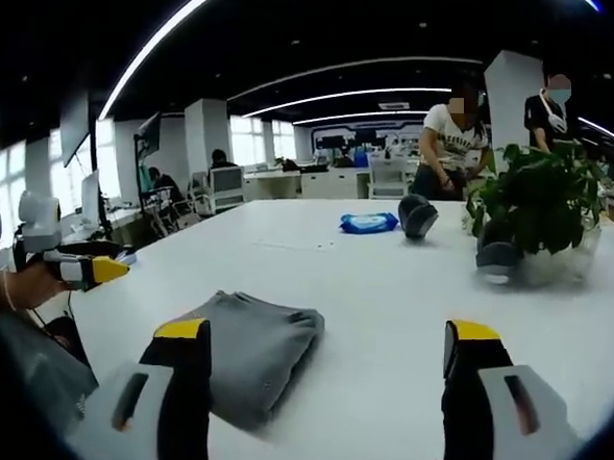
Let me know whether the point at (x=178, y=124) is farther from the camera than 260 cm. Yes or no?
yes

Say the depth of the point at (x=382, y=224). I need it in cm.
about 64.2 cm

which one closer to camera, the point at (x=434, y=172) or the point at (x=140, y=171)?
the point at (x=434, y=172)

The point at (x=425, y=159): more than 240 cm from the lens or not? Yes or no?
no

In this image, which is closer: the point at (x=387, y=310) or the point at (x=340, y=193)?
the point at (x=387, y=310)

